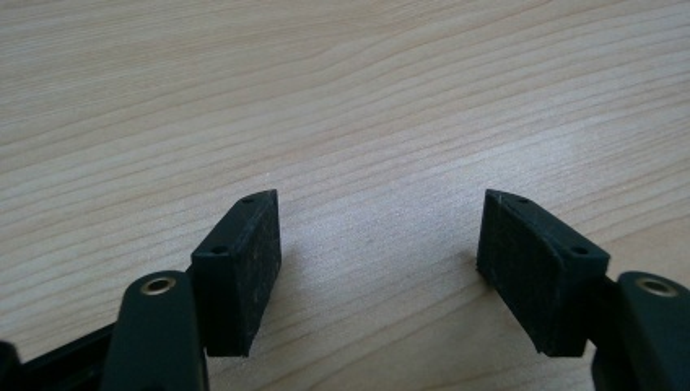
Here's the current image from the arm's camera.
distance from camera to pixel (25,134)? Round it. Approx. 14 centimetres.
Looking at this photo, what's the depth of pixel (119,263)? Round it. Approx. 11 centimetres.
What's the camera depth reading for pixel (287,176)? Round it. Approx. 13 centimetres.
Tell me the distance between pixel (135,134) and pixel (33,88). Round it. Approx. 6 centimetres.
